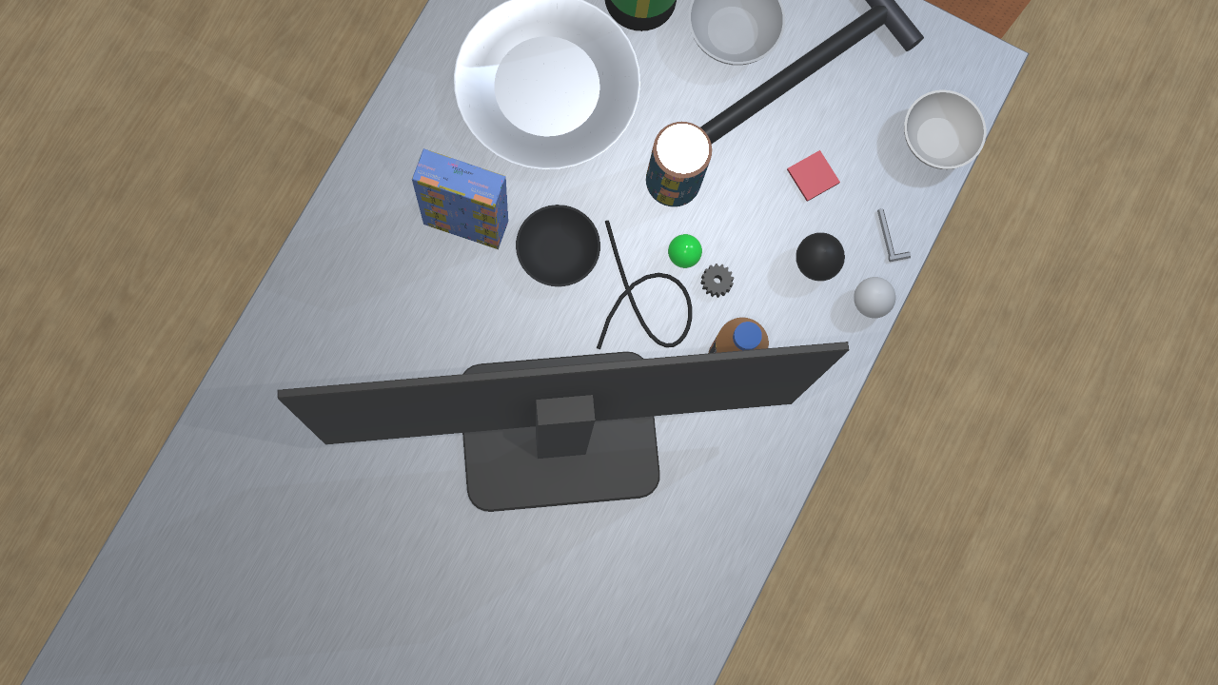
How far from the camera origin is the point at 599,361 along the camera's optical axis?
1757 millimetres

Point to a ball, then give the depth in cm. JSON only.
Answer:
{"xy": [820, 256], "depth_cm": 174.6}

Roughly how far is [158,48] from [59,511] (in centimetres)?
78.5

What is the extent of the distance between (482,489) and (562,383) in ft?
1.168

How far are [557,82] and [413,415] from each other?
1.701 feet

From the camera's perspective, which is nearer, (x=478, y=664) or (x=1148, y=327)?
(x=478, y=664)

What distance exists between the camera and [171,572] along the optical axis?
169.7 centimetres

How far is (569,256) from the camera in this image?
1785 millimetres

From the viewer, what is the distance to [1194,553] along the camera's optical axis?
248.4 cm

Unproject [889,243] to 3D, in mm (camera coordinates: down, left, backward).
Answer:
(-118, -332, -1804)

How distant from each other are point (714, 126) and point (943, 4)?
0.799 metres

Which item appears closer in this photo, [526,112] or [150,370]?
[526,112]

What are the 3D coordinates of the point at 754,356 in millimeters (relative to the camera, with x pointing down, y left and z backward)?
(12, -130, -1366)

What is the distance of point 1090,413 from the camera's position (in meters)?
2.521

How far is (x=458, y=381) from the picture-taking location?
4.425 ft

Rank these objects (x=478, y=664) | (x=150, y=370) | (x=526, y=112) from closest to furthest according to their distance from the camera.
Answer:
(x=478, y=664) < (x=526, y=112) < (x=150, y=370)

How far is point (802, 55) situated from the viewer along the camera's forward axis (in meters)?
1.853

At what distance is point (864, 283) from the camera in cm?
176.2
